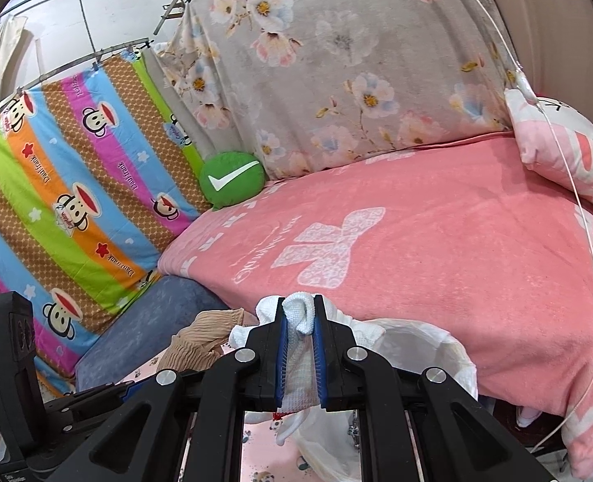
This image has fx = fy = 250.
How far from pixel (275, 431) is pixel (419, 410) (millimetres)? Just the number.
329
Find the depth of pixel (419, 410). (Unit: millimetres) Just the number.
59
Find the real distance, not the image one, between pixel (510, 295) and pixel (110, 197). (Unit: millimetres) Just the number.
1313
